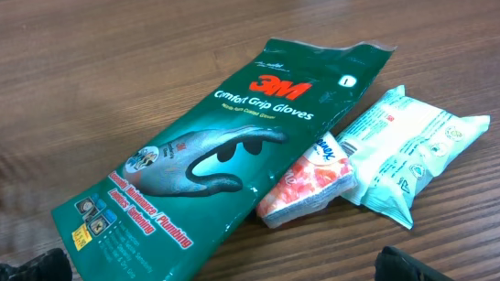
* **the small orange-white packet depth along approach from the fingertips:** 10.4 cm
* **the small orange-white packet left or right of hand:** right
